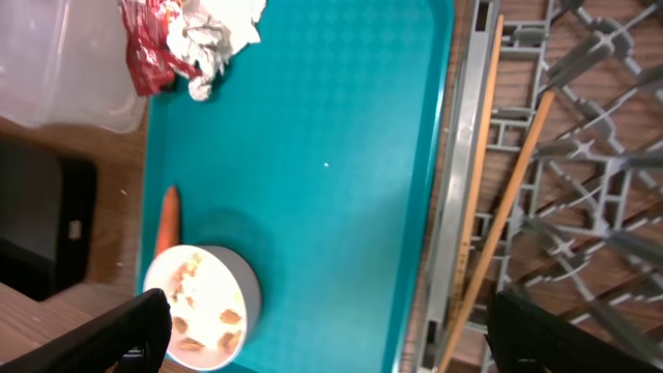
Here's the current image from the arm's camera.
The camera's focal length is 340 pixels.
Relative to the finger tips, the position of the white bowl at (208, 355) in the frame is lower.
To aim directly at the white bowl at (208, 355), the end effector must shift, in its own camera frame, down.
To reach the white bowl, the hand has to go left.
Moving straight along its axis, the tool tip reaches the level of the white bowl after 6 inches.
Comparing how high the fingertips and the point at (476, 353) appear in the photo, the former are higher.
